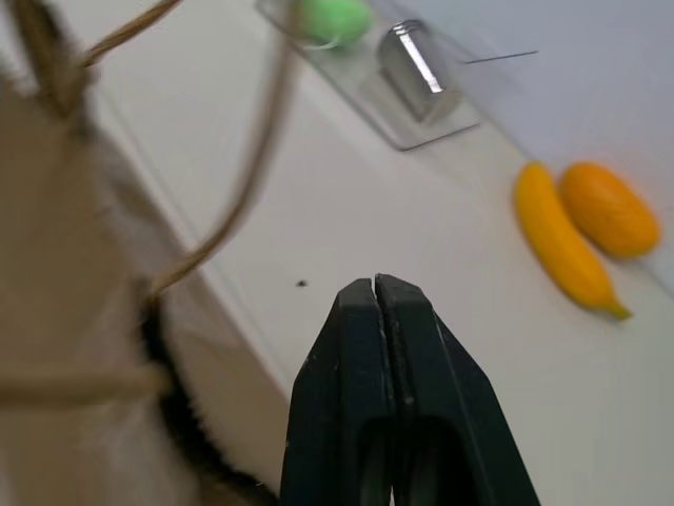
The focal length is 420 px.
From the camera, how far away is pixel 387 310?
0.246ft

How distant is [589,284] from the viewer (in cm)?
34.8

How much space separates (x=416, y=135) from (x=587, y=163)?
18.3 centimetres

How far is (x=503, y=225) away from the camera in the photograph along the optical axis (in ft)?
1.319

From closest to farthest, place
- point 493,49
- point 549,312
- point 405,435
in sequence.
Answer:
point 405,435 → point 549,312 → point 493,49

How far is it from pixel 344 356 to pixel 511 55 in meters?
0.487

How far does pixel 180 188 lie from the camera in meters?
0.273

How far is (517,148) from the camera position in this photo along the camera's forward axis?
481mm

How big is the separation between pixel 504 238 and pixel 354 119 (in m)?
0.183

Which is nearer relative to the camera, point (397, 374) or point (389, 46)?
point (397, 374)

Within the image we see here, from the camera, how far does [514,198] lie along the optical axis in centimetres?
42.9

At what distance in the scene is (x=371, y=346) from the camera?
0.068 metres

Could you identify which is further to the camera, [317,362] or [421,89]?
[421,89]

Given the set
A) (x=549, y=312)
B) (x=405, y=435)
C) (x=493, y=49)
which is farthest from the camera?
(x=493, y=49)

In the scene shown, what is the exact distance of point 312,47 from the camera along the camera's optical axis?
42.2 cm

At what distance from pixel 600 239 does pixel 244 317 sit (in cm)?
35.7

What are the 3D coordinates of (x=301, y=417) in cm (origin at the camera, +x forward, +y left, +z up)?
(6.1, 0.4, -2.4)

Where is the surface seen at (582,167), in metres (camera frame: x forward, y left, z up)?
(0.427, -0.261, 0.089)

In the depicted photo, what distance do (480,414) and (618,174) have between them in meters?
0.459

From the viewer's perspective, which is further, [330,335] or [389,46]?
[389,46]

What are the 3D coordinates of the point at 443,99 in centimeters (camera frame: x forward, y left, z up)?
(40.8, -11.1, 15.0)

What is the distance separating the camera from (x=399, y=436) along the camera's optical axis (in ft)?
0.200

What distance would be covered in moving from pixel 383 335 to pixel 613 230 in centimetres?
42.1
